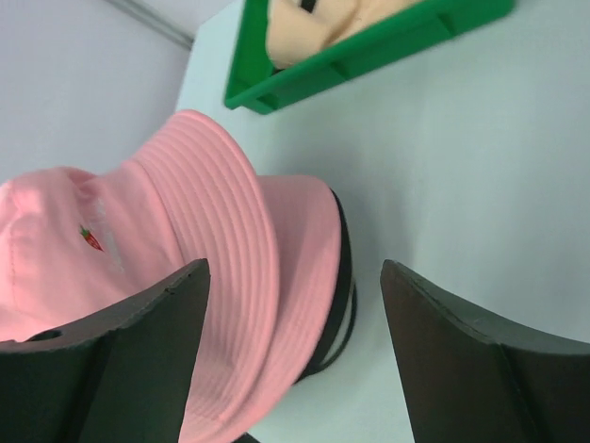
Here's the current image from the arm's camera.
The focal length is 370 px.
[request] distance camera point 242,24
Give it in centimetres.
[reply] Around 54.2 cm.
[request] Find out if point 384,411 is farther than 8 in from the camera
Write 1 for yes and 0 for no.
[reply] 1
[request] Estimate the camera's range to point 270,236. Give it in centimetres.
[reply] The depth is 24.0 cm.
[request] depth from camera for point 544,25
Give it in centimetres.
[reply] 28.5 cm, roughly.
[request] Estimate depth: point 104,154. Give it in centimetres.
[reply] Depth: 78.9 cm.
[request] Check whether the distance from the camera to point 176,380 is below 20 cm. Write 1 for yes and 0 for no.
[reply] 1
